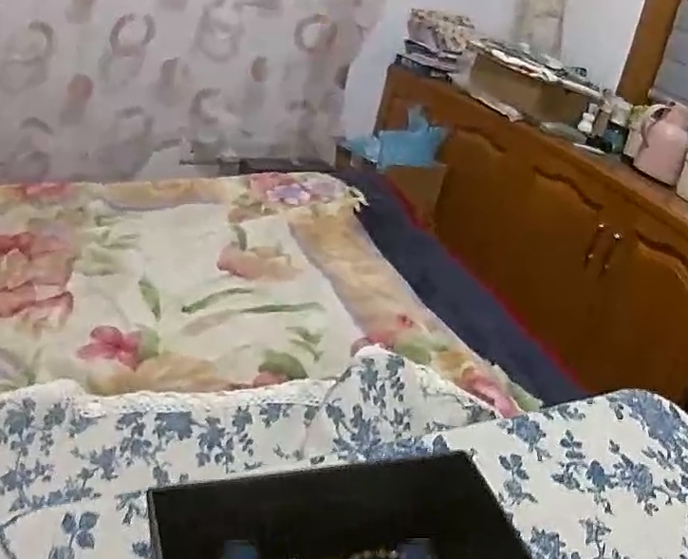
[request] Where along the depth axis is the surface at (94, 374), counting from the camera? Reply in plain English.
[reply] It's roughly 0.7 meters from the lens.
[request] Where along the depth axis is the surface at (615, 202), counting from the camera? Reply in plain English.
[reply] It's roughly 1.4 meters from the lens.
[request] Where along the depth axis is the surface at (574, 232), counting from the camera? Reply in plain English.
[reply] It's roughly 1.5 meters from the lens.
[request] Where along the depth axis is the surface at (177, 491), counting from the camera? Reply in plain English.
[reply] It's roughly 0.2 meters from the lens.
[request] Where along the depth axis is the surface at (617, 45), counting from the camera? Reply in plain English.
[reply] It's roughly 1.8 meters from the lens.
[request] Where along the depth axis is the surface at (567, 130), counting from the camera? Reply in plain English.
[reply] It's roughly 1.6 meters from the lens.
